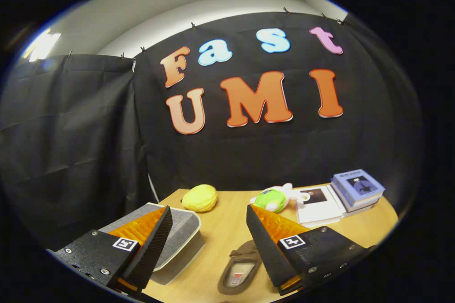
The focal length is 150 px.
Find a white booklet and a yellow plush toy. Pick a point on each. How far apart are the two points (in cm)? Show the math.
White booklet: pixel (318, 204), depth ≈ 39.7 cm
Yellow plush toy: pixel (199, 197), depth ≈ 59.4 cm
Difference across the image ≈ 44.7 cm
Depth difference = 59.4 − 39.7 = 19.7 cm
Distance = √(difference across the image² + depth difference²) = √(44.7² + 19.7²) = 48.8 cm
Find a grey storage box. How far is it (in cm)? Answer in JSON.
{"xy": [182, 230], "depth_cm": 29.5}
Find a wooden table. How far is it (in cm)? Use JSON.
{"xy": [228, 230], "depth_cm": 44.8}
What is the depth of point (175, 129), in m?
1.023
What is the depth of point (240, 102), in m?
0.780
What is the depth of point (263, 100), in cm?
72.5
